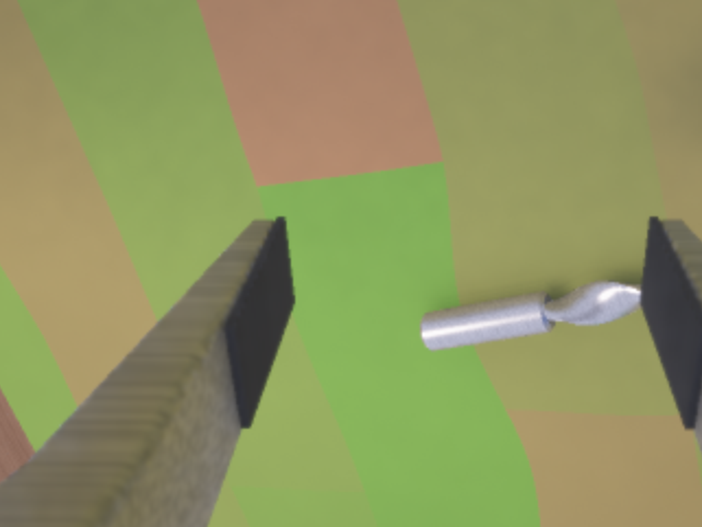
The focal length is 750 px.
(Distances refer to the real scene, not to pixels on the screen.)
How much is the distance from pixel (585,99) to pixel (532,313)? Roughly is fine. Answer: 6 cm.
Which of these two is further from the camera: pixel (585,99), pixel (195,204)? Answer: Pixel (195,204).
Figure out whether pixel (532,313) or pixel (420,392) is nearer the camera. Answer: Pixel (532,313).
